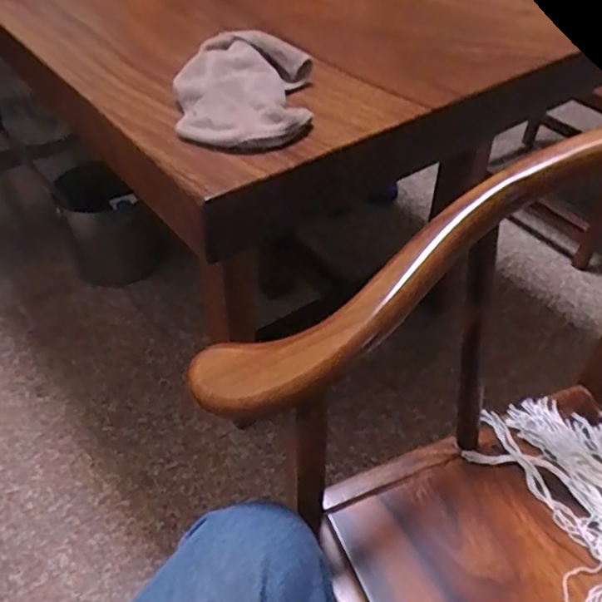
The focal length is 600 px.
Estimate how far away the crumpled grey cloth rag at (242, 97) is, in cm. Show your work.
Edges: (172, 80), (308, 80)
Actual size ~ 12.3 cm
Apparent size = 308 - 172 = 136 px
Depth = focal length * actual size / apparent size = 600 * 12.3 / 136 = 54.3 cm
